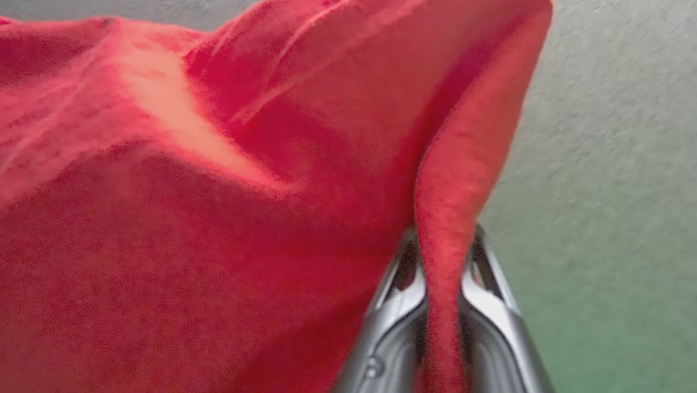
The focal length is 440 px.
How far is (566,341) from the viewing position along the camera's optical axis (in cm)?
13.1

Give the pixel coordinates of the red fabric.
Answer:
(443, 286)

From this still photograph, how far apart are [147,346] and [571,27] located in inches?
7.49

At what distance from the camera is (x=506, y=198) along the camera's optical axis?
0.148 m

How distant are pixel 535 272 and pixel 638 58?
11.1cm

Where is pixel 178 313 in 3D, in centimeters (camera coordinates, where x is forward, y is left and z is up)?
(11.7, 3.9, -2.8)

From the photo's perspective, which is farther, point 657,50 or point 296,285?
point 657,50

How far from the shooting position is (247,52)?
0.132 meters

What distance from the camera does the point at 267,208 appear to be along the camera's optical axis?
0.117m

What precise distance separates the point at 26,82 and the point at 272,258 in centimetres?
9.7

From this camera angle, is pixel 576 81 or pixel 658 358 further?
pixel 576 81

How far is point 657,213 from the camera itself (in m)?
0.142

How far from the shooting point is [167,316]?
11.7cm

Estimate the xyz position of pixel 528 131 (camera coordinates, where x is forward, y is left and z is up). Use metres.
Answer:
(0.157, -0.068, 0.024)

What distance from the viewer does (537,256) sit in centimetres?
14.0

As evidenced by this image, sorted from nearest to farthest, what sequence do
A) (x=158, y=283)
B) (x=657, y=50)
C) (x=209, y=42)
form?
(x=158, y=283) < (x=209, y=42) < (x=657, y=50)

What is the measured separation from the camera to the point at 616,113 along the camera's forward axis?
158 millimetres
